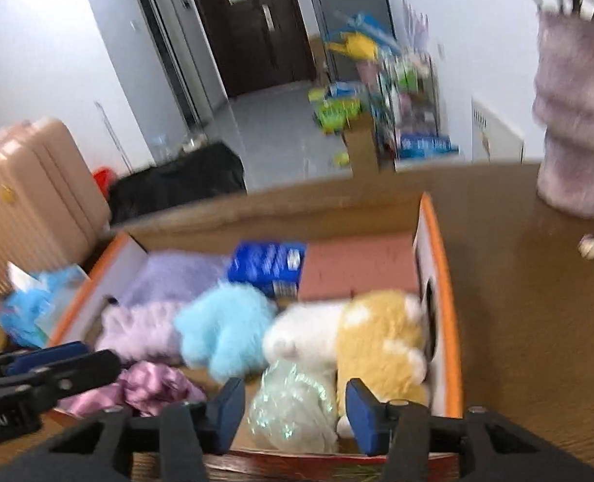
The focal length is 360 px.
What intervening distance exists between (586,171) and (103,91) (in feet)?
9.333

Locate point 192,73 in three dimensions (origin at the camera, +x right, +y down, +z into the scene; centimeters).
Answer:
(-113.0, -190.2, 361.1)

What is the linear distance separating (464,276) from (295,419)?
0.214 meters

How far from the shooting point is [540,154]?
0.773 metres

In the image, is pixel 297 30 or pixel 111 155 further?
pixel 297 30

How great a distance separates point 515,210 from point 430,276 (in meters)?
0.207

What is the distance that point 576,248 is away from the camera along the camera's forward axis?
30.2cm

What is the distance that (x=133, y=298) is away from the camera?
0.336m

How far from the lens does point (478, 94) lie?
112.8cm

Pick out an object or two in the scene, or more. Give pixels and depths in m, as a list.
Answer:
- iridescent pale-green scrunchie (290, 410): 0.188 m
- white-and-yellow plush (372, 334): 0.217 m
- blue plush (223, 327): 0.279 m
- brown table (562, 387): 0.199 m
- pink satin scrunchie (145, 385): 0.237 m
- orange-rimmed cardboard box (453, 339): 0.185 m

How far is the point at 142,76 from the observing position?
2.600m

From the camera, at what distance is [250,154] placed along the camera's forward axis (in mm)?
2772

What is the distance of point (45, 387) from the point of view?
0.410 ft

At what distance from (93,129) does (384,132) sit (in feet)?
7.064

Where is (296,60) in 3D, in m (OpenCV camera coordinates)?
(-0.012, -2.275, 4.124)

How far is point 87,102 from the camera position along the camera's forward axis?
90.91 inches

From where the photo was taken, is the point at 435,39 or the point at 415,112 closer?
the point at 435,39

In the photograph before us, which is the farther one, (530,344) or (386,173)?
(386,173)
